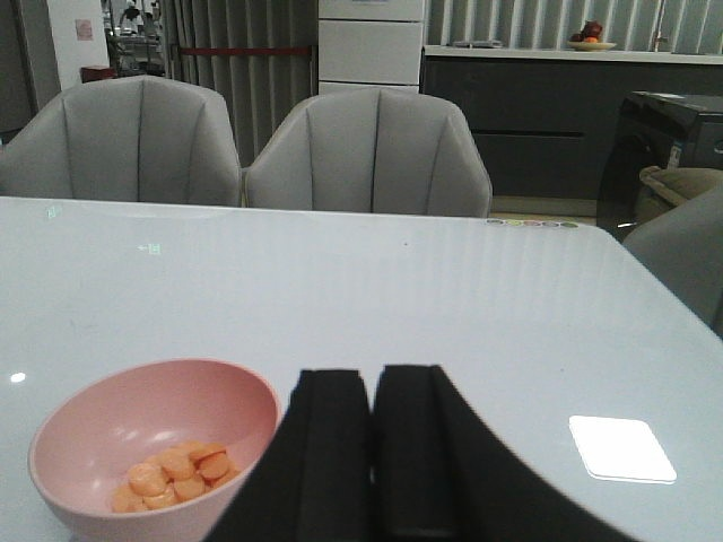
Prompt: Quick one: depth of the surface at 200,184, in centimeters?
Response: 112.4cm, roughly.

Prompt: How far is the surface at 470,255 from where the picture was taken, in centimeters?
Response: That's 72.9cm.

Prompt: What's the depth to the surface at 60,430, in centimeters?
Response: 32.7cm or so.

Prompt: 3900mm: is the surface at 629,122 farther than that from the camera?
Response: no

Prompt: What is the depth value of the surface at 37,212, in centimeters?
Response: Looks like 84.9cm.

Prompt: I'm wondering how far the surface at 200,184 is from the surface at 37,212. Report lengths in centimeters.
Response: approx 33.1cm

